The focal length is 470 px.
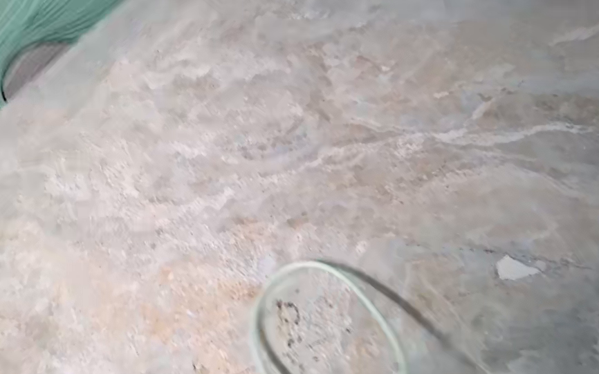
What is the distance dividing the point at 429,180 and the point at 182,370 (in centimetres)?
21.5

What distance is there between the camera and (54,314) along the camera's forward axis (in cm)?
35.9

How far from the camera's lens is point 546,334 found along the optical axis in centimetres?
29.6

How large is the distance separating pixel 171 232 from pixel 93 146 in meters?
0.156

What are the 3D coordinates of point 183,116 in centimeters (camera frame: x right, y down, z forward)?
(-11.7, -6.7, 45.7)

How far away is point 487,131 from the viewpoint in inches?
14.88

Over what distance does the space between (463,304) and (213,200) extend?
0.194 m

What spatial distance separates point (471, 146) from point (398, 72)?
0.093 m

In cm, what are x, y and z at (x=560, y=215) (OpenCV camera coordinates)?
(15.5, 1.6, 33.3)

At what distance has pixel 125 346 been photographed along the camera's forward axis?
333mm

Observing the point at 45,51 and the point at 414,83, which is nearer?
the point at 414,83

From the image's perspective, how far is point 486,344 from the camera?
11.70 inches

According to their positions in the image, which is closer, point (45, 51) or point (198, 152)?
point (198, 152)

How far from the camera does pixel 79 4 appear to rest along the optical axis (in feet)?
2.047

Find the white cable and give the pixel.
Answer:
(310,265)

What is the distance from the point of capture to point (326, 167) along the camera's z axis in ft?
1.272

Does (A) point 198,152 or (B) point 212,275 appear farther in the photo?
(A) point 198,152

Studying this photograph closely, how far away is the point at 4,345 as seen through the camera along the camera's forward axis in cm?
35.1
